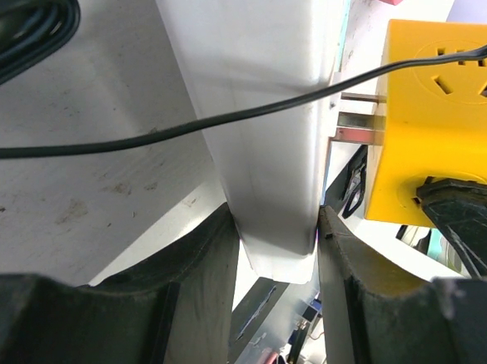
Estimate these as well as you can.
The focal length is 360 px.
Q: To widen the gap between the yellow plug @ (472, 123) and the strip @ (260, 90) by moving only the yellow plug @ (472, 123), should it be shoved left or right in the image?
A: right
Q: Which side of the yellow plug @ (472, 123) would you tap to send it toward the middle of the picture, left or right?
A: right
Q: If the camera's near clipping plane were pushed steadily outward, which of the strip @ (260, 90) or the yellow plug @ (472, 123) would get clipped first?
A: the strip
